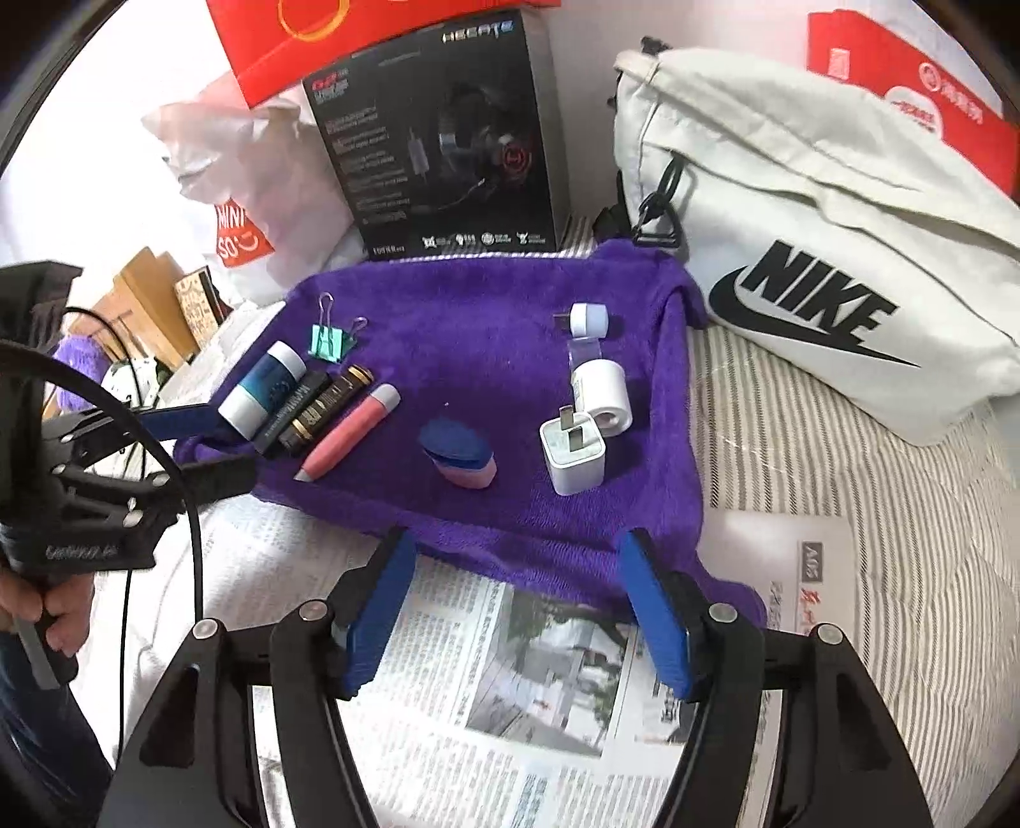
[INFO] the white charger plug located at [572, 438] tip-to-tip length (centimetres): 4.1
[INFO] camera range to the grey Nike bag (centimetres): 14.7
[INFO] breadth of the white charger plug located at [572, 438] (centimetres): 2.7
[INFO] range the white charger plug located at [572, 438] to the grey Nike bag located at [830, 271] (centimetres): 17.2
